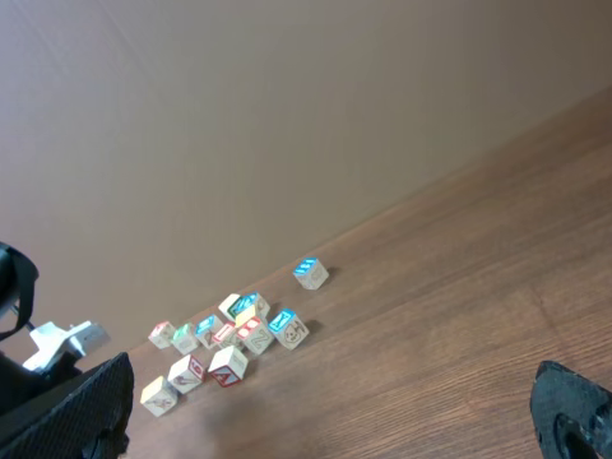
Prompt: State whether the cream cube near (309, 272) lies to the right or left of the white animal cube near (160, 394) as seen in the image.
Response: right

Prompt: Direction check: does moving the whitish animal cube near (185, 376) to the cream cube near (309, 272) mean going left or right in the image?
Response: right

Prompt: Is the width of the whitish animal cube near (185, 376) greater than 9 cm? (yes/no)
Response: no

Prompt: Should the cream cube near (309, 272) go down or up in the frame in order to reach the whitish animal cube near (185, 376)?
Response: down

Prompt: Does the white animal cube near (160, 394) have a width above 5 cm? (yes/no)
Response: no

